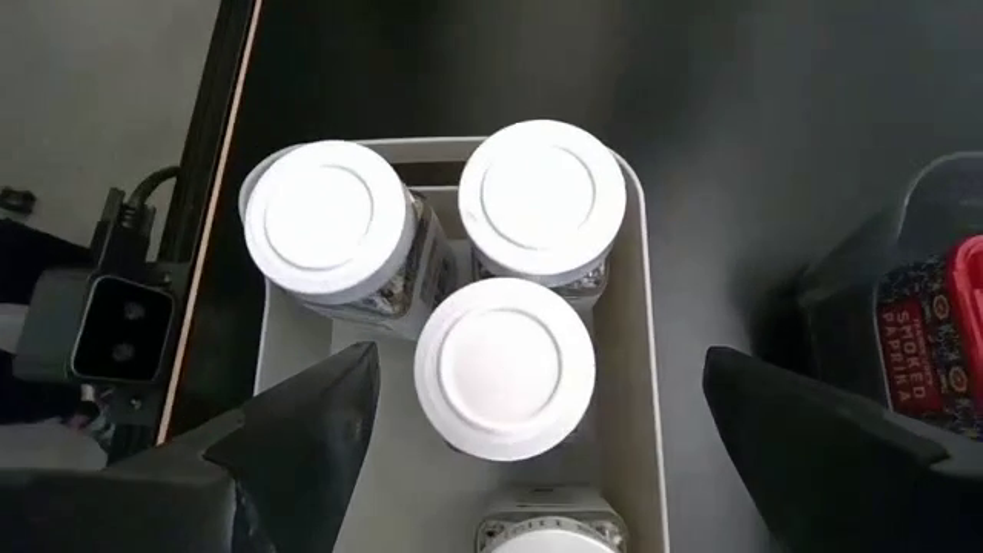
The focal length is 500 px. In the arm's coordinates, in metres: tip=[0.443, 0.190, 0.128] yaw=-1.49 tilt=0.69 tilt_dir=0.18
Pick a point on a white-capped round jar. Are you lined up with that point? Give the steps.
White-capped round jar: at (503, 361)
Going straight down, the gripper lands at: (546, 377)
Error right in the picture ≈ -0.011 m
Error up in the picture ≈ 0.004 m
Picture right, in the arm's axes = (cos(yaw), sin(yaw)) = (cos(-1.49), sin(-1.49)) = (0.081, -0.997)
Picture up, in the arm's axes = (-sin(yaw), cos(yaw)) = (0.997, 0.081)
Move = error right × picture right + error up × picture up = -0.011 × (0.081, -0.997) + 0.004 × (0.997, 0.081) = (0.003, 0.011) m
Target = tip + move = (0.443, 0.190) + (0.003, 0.011) = (0.446, 0.201) m
Length of the move = √(0.003² + 0.011²) = 0.011 m
Lined up (within 0.02 m)? 0.011 < 0.02, so yes
